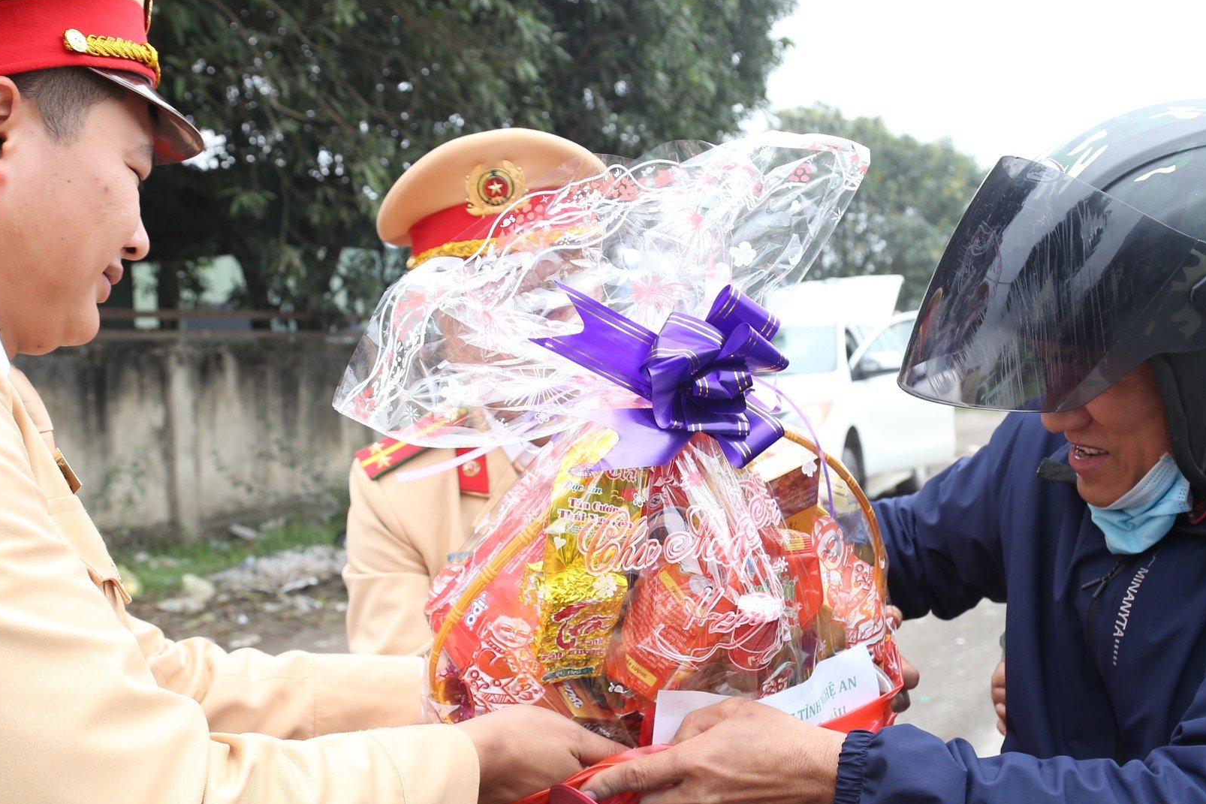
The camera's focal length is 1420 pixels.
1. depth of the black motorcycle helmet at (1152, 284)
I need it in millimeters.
about 1053 millimeters
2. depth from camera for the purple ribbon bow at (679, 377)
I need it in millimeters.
about 1065 millimeters
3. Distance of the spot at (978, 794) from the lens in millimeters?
about 955 millimeters
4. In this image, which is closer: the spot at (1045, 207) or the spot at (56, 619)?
the spot at (56, 619)
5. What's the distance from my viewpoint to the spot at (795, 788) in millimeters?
about 1002 millimeters
